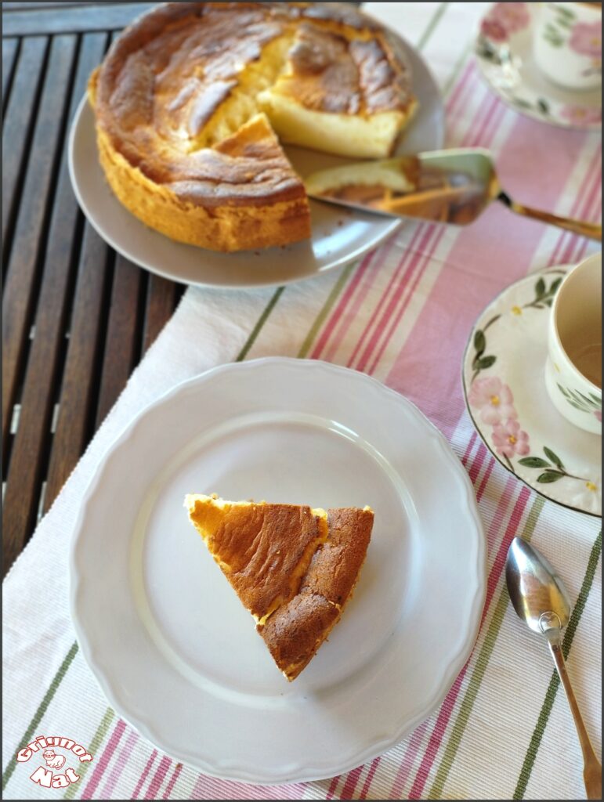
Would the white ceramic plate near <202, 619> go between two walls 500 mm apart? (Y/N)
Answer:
Y.
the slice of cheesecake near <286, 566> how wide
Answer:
Around 77 mm.
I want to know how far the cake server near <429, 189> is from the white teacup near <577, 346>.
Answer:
Around 151 mm.
